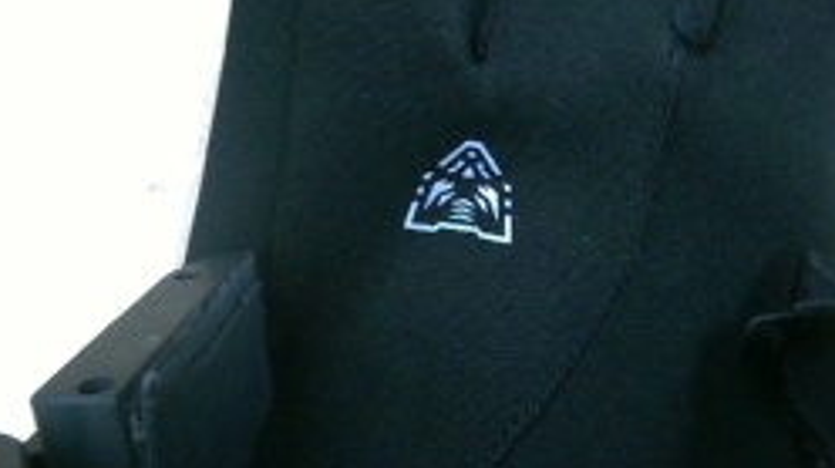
Set the gripper width for the small white logo: how wide is it in centimeters? approximately 1.2 centimeters
Distance of the small white logo from the lens in centimeters? approximately 9.4 centimeters
The glove is how far from the camera in centimeters? approximately 9.4 centimeters
